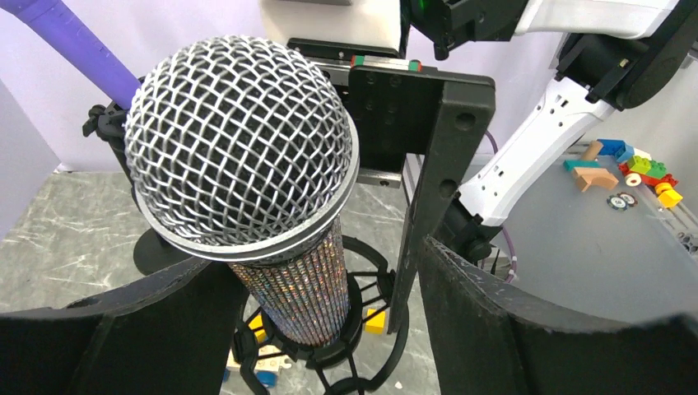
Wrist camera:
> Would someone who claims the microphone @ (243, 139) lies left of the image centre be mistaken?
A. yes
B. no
B.
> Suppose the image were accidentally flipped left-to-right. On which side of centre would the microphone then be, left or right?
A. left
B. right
B.
